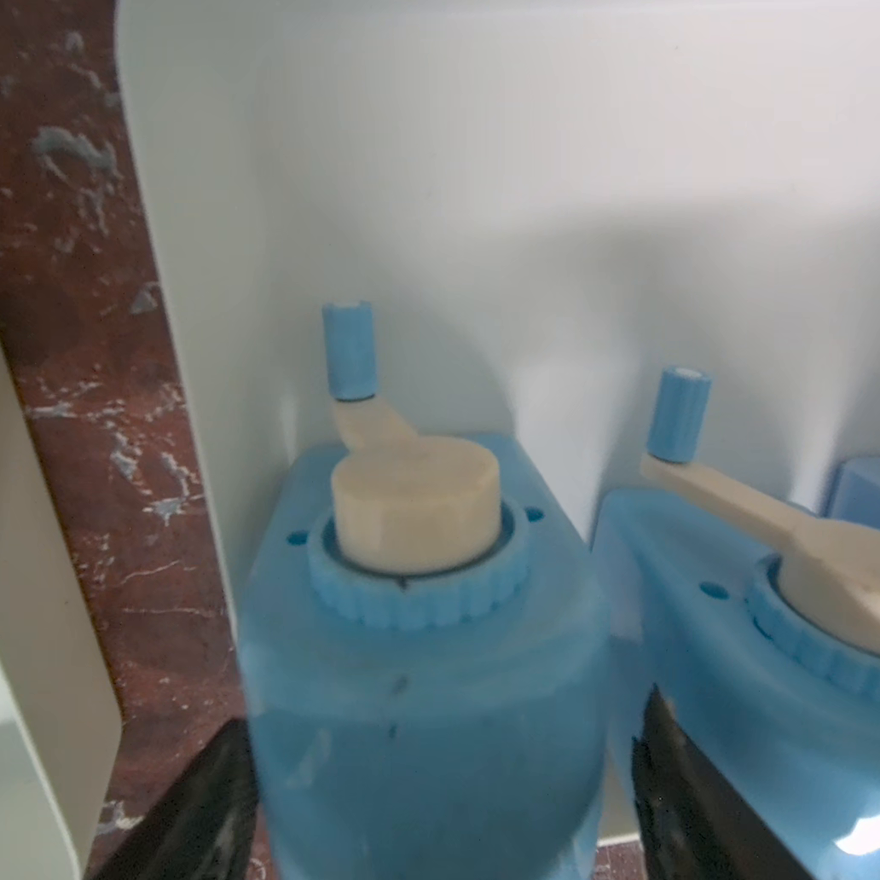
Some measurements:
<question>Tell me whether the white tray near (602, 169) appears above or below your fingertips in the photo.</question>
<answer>Above</answer>
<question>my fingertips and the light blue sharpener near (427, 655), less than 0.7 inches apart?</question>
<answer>No</answer>
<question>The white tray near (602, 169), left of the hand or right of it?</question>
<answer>Right</answer>
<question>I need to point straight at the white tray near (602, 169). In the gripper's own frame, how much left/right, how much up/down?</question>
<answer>Right 1.4 inches, up 3.0 inches</answer>
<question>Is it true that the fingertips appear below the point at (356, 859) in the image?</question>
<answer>No</answer>
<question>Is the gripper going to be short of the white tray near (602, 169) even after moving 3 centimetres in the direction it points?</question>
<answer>Yes</answer>
